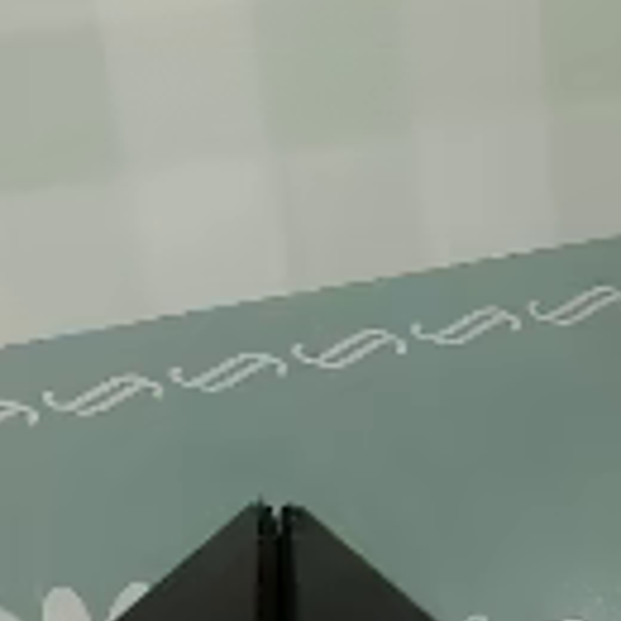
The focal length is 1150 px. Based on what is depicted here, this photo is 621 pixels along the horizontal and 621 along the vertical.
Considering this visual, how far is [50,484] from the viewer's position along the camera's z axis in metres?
0.314

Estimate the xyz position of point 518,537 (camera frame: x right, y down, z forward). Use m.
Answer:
(0.063, 0.069, 0.348)

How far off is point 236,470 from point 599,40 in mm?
156

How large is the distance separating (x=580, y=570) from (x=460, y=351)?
0.275 ft

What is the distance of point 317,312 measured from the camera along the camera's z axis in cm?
32.0

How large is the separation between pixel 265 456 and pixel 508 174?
105 mm

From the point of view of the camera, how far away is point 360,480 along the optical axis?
0.333 m

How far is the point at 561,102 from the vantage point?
0.323 m

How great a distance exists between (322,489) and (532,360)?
0.072 metres

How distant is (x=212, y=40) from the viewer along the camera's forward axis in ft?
0.980

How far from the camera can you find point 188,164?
304 mm

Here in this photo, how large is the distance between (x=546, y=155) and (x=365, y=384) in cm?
8.2

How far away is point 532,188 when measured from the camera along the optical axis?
32.6cm

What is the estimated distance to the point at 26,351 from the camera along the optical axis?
305 millimetres

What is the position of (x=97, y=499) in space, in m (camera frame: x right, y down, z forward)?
(-0.059, 0.053, 0.317)

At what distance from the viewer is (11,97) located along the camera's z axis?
0.954 feet

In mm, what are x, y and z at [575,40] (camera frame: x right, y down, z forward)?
(73, -74, 320)

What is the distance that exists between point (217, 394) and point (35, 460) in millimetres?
53
